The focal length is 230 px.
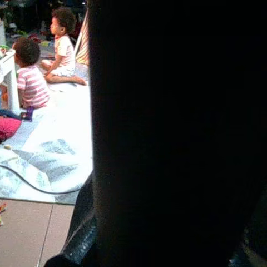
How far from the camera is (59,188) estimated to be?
1.052m

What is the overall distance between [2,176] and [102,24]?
115.8cm

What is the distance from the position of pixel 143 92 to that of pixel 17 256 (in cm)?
94.5

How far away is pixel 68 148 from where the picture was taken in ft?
4.210

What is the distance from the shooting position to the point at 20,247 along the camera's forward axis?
80.7cm

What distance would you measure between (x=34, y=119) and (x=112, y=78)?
1.506 m

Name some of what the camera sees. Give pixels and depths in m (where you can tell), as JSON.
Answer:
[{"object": "pink bag", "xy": [3, 126], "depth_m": 1.195}, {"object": "cable", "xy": [33, 186]}]

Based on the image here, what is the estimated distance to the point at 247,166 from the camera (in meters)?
0.064

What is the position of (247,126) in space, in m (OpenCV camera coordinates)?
(0.030, -0.002, 0.063)

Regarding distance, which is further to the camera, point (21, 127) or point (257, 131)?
point (21, 127)

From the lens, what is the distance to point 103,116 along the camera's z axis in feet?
0.210

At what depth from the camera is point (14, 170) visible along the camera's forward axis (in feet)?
3.499

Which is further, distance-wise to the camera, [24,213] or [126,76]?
[24,213]

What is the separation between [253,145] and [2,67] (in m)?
1.279

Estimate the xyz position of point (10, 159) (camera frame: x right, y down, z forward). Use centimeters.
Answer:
(-62.2, 13.4, 111.3)

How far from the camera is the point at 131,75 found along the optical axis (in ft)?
0.205

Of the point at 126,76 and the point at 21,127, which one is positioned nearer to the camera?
the point at 126,76

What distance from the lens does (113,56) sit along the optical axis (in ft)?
0.203
